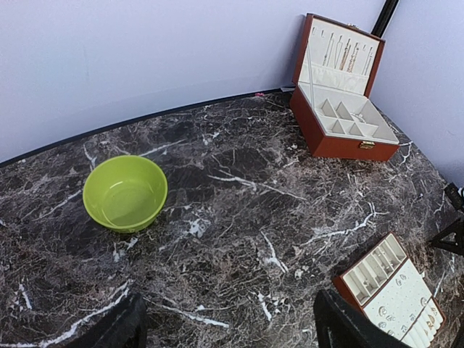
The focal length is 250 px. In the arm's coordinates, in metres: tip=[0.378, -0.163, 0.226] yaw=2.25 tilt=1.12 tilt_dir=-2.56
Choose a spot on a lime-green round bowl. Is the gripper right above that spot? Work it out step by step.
Lime-green round bowl: at (126, 188)
Spot straight below the gripper: (197, 333)
Error right in the image ≈ -0.116 m
Error up in the image ≈ 0.186 m
Image right, in the arm's axes = (cos(yaw), sin(yaw)) = (cos(2.25), sin(2.25)) = (-0.628, 0.778)
Image up, in the arm's axes = (-sin(yaw), cos(yaw)) = (-0.778, -0.628)
Move = error right * image right + error up * image up = -0.116 * (-0.628, 0.778) + 0.186 * (-0.778, -0.628) = (-0.072, -0.207) m
Target = tip + move = (0.378, -0.163) + (-0.072, -0.207) = (0.306, -0.370) m
Length of the move = sqrt((-0.072)^2 + (-0.207)^2) = 0.219 m
Lined up (within 0.02 m)? 0.219 >= 0.02, so no
